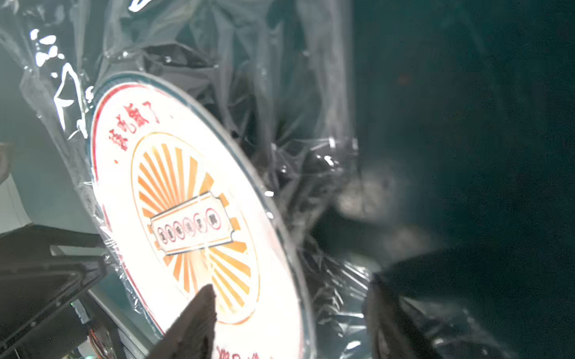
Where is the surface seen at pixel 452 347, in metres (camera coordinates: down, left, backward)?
(0.049, -0.051, -0.089)

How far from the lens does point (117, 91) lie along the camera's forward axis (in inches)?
5.76

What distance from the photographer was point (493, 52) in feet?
0.19

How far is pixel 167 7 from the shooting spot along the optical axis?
0.10 meters

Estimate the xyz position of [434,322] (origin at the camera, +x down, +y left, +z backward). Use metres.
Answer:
(0.042, -0.047, -0.089)

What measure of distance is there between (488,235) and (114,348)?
0.42 metres

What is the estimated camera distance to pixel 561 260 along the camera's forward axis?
0.07 meters

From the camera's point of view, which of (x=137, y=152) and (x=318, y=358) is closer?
(x=318, y=358)

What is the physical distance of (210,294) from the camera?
9.3 cm

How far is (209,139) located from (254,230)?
0.04 metres

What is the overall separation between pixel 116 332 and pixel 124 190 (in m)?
0.24

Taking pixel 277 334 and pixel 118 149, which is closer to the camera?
pixel 277 334

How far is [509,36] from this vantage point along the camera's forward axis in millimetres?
56

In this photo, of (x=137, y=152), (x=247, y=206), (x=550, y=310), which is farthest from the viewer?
(x=137, y=152)

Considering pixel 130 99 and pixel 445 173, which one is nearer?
pixel 445 173

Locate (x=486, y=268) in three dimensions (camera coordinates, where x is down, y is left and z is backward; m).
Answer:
(0.022, -0.054, -0.075)

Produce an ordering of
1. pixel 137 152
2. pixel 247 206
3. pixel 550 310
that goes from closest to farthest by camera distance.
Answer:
pixel 550 310 → pixel 247 206 → pixel 137 152

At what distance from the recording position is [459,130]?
0.07m

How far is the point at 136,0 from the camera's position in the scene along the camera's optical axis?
110mm

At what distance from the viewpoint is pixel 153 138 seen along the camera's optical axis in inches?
5.65

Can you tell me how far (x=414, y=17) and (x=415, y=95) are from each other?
0.02 metres

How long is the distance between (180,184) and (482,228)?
135 mm

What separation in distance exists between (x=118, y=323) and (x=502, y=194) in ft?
1.28
